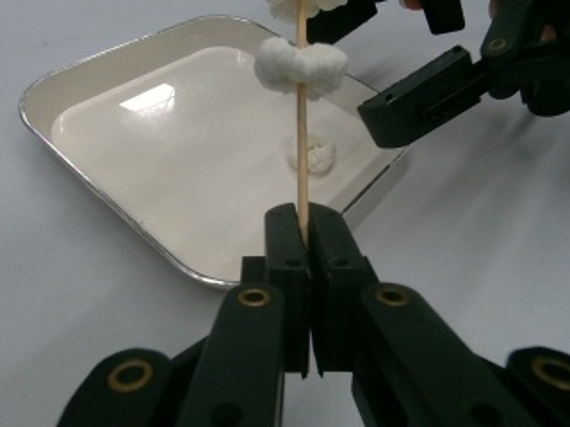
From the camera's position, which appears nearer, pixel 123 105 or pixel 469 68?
pixel 469 68

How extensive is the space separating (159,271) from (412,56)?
0.246 meters

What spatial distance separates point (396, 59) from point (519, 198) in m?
0.133

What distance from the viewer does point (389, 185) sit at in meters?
0.201

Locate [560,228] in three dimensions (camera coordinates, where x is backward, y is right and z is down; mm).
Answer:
(-204, 139, 8)

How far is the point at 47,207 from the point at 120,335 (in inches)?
2.63

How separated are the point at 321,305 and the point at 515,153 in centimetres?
21.2

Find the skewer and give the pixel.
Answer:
[303, 134]

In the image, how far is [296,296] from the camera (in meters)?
0.077

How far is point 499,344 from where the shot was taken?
15.7cm

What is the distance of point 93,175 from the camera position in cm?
16.8

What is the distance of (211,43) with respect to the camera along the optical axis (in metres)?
0.244

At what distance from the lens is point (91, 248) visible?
14.8cm

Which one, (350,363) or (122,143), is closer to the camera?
(350,363)

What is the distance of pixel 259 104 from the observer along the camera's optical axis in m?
0.220

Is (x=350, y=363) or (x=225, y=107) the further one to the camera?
(x=225, y=107)

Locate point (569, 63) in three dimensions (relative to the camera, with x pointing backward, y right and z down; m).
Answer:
(-0.128, 0.089, -0.048)

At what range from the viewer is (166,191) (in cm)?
17.0
